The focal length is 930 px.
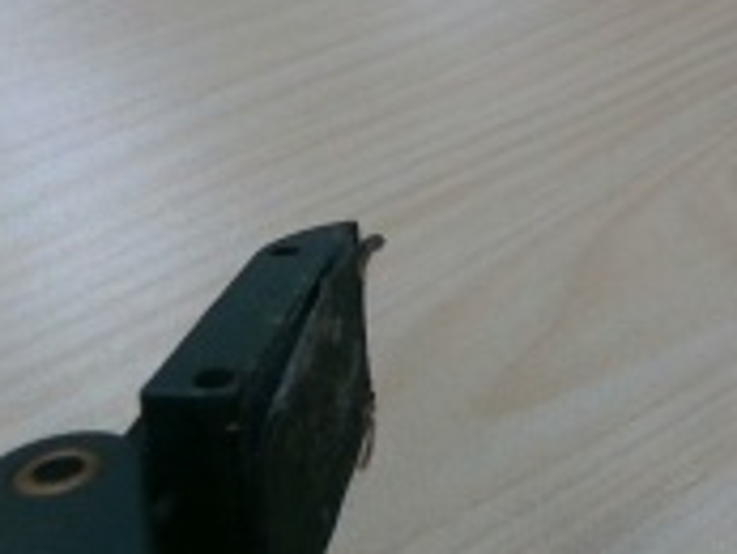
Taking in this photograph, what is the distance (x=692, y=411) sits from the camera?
5.97 inches

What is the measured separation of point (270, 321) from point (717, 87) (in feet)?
0.58

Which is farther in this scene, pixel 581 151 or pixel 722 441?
pixel 581 151

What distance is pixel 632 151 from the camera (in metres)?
0.20

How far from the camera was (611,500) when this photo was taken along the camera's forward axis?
0.466 feet

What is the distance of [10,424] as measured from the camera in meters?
0.17

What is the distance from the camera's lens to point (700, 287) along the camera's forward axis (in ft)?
0.56

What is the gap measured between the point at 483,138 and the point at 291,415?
14.7cm

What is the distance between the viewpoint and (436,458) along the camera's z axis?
153mm

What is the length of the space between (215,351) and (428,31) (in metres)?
0.19

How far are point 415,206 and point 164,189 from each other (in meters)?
0.06

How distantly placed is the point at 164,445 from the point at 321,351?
0.02 meters

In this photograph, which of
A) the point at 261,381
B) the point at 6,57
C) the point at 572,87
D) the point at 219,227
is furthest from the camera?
the point at 6,57

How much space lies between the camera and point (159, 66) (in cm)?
25.5

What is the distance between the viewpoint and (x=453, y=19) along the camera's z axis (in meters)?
0.26

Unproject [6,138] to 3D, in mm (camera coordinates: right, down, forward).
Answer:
(-83, -33, 237)

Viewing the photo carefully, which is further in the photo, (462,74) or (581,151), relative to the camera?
(462,74)

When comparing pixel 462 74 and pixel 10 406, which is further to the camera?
pixel 462 74

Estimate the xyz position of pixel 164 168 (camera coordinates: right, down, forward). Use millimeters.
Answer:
(-45, -25, 221)

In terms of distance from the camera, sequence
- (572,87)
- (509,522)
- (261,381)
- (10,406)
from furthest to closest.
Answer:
(572,87) > (10,406) > (509,522) > (261,381)

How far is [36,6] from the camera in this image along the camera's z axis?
0.942 feet

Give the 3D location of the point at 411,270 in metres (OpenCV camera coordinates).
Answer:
(0.009, -0.001, 0.186)

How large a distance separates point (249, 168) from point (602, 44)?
0.323 feet
